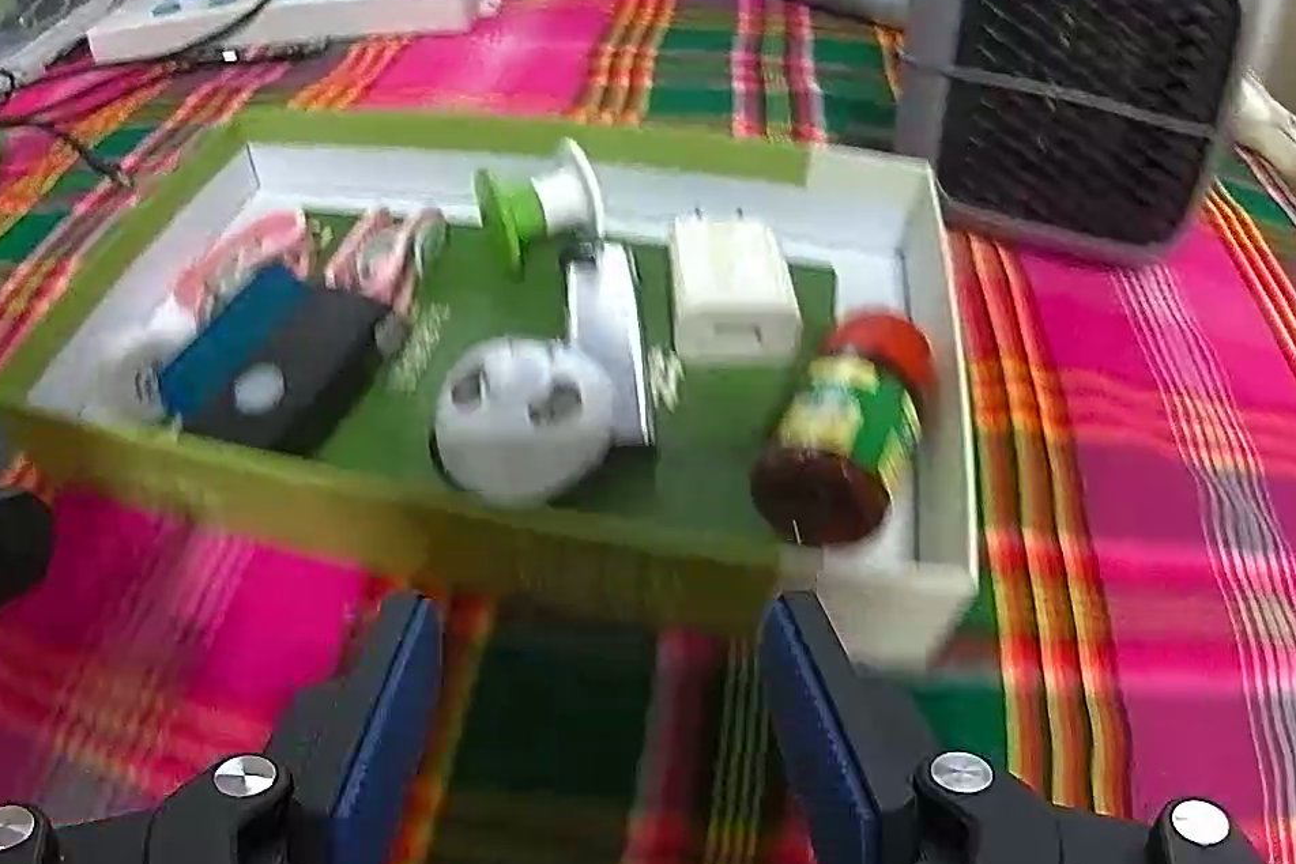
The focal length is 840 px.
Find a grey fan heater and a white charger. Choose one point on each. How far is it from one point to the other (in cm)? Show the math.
Grey fan heater: pixel (1078, 8), depth ≈ 19.3 cm
White charger: pixel (738, 309), depth ≈ 21.1 cm
Offset in the image plane ≈ 13.7 cm
Depth offset = 21.1 - 19.3 = 1.8 cm
Straight-line distance = √(offset in the image plane² + depth offset²) = √(13.7² + 1.8²) = 13.8 cm
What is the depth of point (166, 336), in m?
0.205
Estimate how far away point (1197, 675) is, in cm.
15.1
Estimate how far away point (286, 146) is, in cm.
27.7
